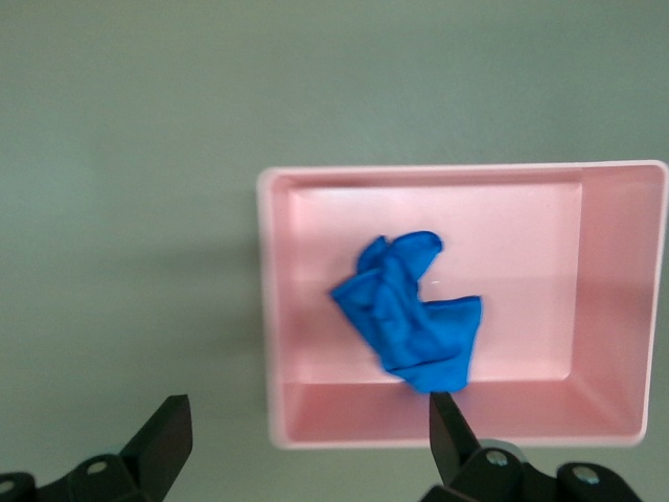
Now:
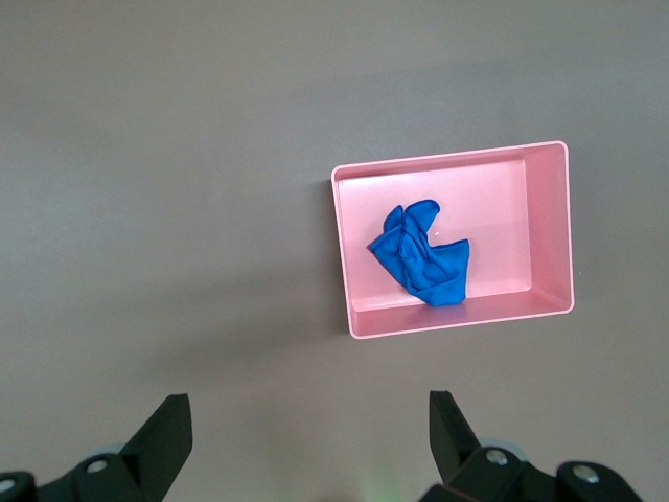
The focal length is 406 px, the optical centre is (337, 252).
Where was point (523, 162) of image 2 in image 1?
[580, 188]
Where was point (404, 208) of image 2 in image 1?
[388, 241]
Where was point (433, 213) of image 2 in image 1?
[431, 253]
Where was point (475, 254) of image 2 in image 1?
[489, 319]
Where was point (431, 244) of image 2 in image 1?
[424, 298]
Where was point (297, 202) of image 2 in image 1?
[228, 216]
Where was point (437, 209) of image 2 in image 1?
[438, 247]
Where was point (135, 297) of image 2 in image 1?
out of view
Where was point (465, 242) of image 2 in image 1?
[476, 300]
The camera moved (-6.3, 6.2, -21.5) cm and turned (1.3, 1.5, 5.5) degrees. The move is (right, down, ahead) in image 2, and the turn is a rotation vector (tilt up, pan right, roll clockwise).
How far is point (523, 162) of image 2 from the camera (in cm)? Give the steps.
Match in image 1: (580, 188)
Lens distortion: small
Corrected for the turn = (580, 188) rotated by (-1.3, -1.5, -5.5) degrees = (558, 176)
Shift in x = 558 - 523 = 35 px
Pixels from centre = 558 - 337 = 221 px
Depth = (focal length * move right - pixels from centre * move ahead) / shift = (406 * (-6.3) - 221 * (-21.5)) / 35 = (-2557.8 - (-4751.5)) / 35 = 2193.7 / 35 = 62.7 cm
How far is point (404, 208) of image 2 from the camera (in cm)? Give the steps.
Match in image 1: (388, 241)
Lens distortion: small
Corrected for the turn = (388, 241) rotated by (-1.3, -1.5, -5.5) degrees = (376, 246)
Shift in y = 246 - 208 = 38 px
Pixels from centre = 246 - 252 = -6 px
Depth = (focal length * move down - pixels from centre * move ahead) / shift = (406 * 6.2 - (-6) * (-21.5)) / 38 = (2517.2 - 129) / 38 = 2388.2 / 38 = 62.8 cm
